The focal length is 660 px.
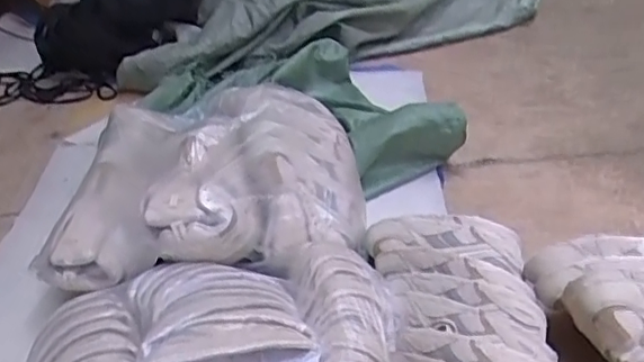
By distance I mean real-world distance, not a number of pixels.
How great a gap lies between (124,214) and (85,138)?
0.509m

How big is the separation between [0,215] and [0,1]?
872mm

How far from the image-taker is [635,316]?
754mm

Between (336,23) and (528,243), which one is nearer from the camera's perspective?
(528,243)

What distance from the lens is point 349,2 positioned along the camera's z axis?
1.549 meters

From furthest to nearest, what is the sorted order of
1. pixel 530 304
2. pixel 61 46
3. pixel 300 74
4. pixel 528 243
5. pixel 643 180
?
pixel 61 46, pixel 300 74, pixel 643 180, pixel 528 243, pixel 530 304

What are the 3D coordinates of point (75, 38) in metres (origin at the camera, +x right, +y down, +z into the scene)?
(-0.568, -0.329, 1.516)

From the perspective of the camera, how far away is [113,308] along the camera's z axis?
85.5cm

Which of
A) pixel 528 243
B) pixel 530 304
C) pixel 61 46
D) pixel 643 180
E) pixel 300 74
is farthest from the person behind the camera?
pixel 61 46

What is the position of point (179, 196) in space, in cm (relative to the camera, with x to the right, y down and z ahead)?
(-18.9, 2.0, 87.4)

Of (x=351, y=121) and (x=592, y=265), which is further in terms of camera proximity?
(x=351, y=121)

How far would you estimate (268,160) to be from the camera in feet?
3.167

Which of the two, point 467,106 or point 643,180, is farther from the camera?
point 467,106

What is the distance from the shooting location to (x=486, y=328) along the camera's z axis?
767mm

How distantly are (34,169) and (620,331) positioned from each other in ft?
3.733

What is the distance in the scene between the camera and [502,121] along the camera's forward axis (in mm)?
1327

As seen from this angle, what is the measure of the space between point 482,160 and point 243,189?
50.6 centimetres

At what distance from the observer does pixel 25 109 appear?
5.187 ft

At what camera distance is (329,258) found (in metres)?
0.848

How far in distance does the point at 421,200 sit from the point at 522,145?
24.8 centimetres

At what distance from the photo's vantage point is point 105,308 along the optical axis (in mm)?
855

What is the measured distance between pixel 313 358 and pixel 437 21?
1162 mm

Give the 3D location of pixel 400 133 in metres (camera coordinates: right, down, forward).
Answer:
(0.134, -0.082, 1.122)
